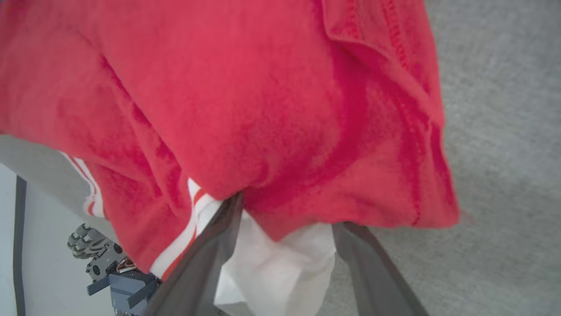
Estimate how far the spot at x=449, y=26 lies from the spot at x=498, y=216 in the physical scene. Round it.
9 cm
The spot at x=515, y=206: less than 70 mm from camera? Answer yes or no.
no
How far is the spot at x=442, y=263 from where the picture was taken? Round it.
10 cm
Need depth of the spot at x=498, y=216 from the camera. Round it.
9 cm
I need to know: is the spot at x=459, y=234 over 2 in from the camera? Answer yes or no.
yes
